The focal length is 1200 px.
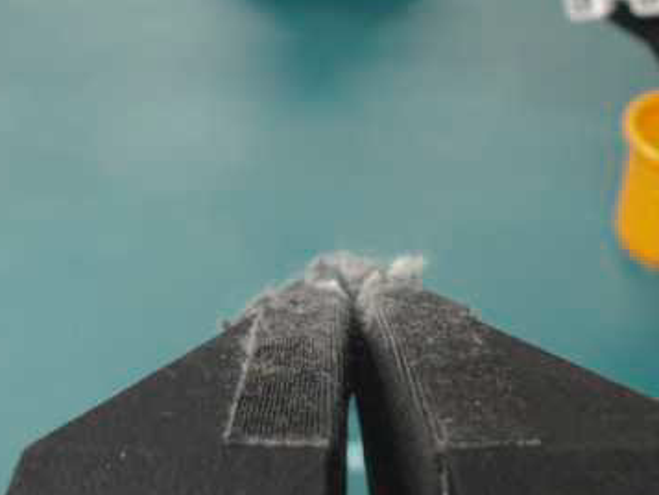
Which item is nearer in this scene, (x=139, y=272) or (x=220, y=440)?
(x=220, y=440)

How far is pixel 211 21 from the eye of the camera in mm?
575

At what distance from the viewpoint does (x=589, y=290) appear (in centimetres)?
45.4

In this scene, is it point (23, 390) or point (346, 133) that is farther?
point (346, 133)

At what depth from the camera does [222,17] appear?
0.578 m

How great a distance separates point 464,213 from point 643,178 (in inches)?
2.88

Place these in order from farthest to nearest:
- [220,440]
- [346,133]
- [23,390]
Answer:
[346,133], [23,390], [220,440]

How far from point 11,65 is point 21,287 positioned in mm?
143

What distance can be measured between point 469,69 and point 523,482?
18.83 inches

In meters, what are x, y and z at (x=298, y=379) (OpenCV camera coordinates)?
(-0.003, 0.012, 0.111)

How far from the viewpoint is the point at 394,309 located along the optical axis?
126mm

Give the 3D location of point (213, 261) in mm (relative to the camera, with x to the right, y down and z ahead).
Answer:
(-45, 5, 460)

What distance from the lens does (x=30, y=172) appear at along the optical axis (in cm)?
49.3

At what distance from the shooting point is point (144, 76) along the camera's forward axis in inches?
21.35

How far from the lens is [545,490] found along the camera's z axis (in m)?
0.087

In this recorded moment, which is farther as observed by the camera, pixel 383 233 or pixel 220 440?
pixel 383 233

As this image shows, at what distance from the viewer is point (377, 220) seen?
1.570ft

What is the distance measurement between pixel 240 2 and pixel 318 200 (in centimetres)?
14.9

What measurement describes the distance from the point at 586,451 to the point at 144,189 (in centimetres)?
40.8

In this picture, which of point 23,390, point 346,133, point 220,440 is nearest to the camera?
point 220,440

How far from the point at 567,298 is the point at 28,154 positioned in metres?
0.229

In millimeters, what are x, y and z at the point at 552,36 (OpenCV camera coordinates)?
(106, -101, 573)

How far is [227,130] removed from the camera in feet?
1.694
